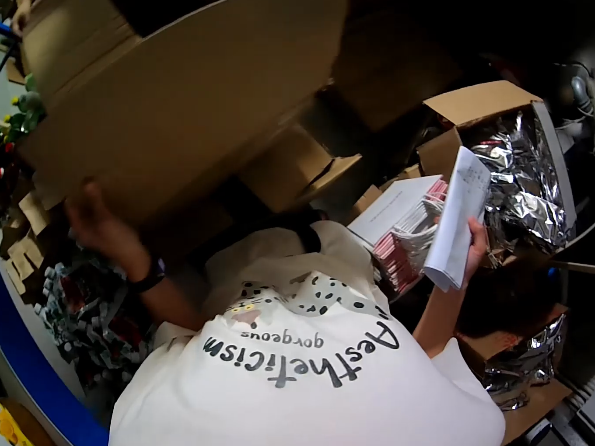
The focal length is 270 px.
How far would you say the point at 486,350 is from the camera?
1.788 feet

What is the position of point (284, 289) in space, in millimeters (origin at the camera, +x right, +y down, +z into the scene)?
(-18, 93, 369)

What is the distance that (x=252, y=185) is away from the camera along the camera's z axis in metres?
0.677

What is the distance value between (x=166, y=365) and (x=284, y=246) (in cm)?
29.5

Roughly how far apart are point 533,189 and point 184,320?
784 mm

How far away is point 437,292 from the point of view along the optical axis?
374 millimetres

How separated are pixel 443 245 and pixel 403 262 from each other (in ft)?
0.660

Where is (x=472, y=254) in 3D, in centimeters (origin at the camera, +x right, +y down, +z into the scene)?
(26.7, 4.6, 34.5)

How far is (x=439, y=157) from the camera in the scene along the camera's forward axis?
1.755 feet

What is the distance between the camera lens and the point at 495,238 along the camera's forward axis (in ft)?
1.571

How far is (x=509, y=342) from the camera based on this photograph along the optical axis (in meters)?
0.511

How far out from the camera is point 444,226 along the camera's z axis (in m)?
0.321

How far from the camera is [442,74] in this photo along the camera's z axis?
1.029 m

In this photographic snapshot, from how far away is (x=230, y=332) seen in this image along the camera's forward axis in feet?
0.807

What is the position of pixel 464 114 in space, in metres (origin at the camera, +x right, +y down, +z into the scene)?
(0.367, -0.237, 0.470)

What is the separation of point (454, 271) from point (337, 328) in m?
0.181

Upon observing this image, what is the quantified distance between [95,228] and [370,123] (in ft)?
3.628
